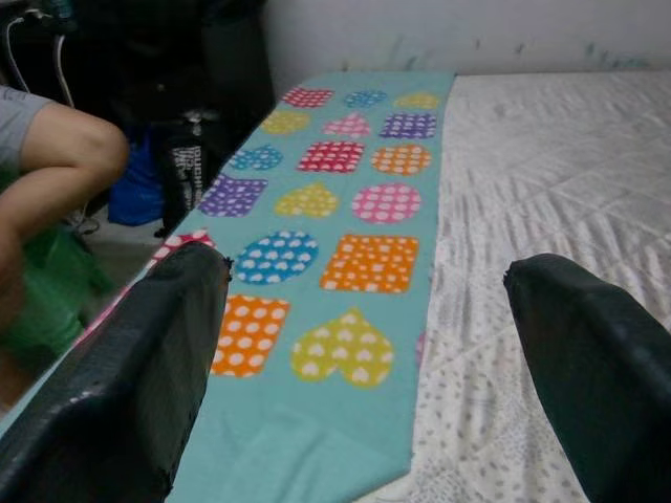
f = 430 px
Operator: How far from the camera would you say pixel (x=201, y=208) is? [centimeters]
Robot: Along the camera's viewing axis, pixel (x=201, y=208) is 89.1 cm out.
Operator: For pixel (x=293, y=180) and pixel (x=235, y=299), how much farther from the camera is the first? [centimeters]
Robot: Pixel (x=293, y=180) is more remote from the camera than pixel (x=235, y=299) by 26.9 cm.
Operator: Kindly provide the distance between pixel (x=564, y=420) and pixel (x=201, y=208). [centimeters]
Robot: The distance of pixel (x=564, y=420) from pixel (x=201, y=208) is about 87.8 cm.
